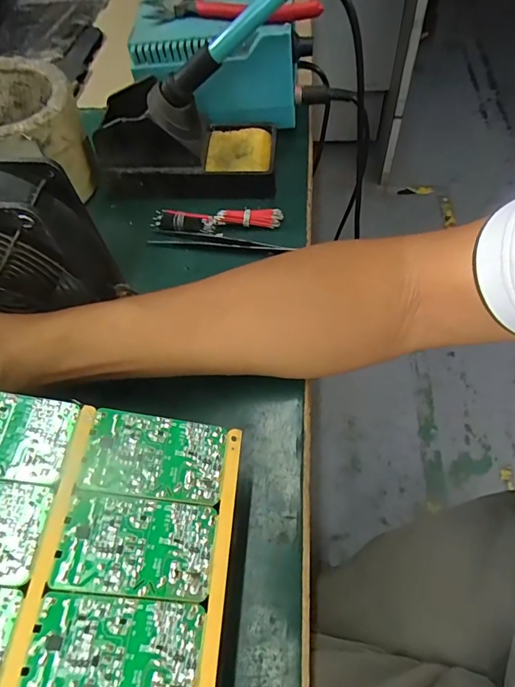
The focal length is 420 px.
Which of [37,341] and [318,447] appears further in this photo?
[318,447]

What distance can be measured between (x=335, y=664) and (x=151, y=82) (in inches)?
19.00

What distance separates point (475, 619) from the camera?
0.34 m

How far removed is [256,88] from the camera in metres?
0.37

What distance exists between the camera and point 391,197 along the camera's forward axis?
5.025 ft

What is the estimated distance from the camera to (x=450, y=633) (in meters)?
0.35

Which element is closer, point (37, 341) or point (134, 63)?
point (37, 341)

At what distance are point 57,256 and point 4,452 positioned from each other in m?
0.11

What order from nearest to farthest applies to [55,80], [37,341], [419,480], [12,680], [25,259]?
1. [12,680]
2. [37,341]
3. [25,259]
4. [55,80]
5. [419,480]

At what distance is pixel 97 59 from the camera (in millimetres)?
503

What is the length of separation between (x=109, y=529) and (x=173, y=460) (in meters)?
0.04

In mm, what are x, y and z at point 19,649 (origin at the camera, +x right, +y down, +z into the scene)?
(-86, 111, 154)

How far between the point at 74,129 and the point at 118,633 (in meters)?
0.34

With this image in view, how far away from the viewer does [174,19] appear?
0.36 meters

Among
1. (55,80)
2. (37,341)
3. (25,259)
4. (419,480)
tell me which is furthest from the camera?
(419,480)

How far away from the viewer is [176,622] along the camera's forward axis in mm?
168

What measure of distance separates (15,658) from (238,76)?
404mm

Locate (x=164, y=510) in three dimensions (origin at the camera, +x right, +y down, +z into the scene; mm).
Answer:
(-41, 74, 186)

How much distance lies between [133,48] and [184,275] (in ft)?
0.64

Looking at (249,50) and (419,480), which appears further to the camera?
(419,480)

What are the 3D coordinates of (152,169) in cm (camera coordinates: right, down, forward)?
(-8.9, -14.9, 36.0)

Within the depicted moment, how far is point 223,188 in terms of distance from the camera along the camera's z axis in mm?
368

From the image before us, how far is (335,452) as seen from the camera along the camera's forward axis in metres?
1.03
